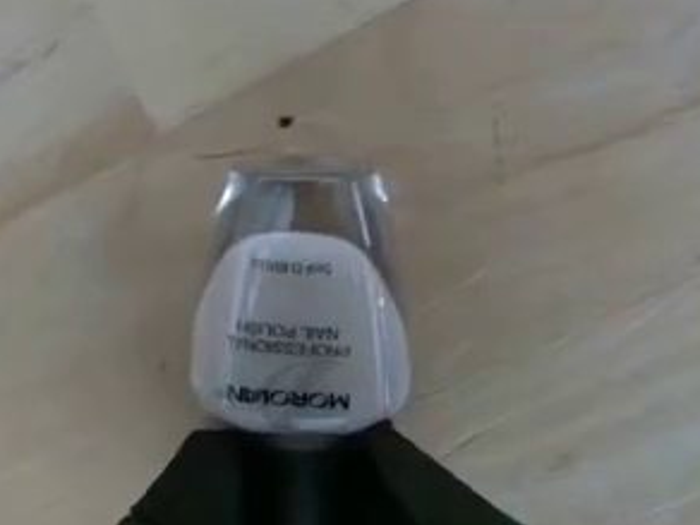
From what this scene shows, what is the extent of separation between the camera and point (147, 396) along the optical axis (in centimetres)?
10.1

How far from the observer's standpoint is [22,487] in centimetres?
10.4

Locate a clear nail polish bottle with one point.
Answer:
(298, 320)

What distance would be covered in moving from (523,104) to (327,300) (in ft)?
0.106

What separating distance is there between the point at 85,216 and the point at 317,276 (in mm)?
32

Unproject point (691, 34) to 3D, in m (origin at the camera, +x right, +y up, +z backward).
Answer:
(0.036, 0.024, -0.092)

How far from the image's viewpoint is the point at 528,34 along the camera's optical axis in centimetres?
9.1

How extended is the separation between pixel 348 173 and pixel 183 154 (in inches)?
0.78

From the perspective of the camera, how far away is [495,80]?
0.092 metres

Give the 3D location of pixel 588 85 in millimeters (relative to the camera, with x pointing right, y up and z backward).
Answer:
(26, 20, -93)

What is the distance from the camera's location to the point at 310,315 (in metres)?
0.084

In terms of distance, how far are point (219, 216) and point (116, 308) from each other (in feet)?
0.060

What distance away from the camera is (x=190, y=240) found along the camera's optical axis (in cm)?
9.5

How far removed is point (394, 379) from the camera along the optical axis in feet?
0.287

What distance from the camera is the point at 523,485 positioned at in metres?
0.108
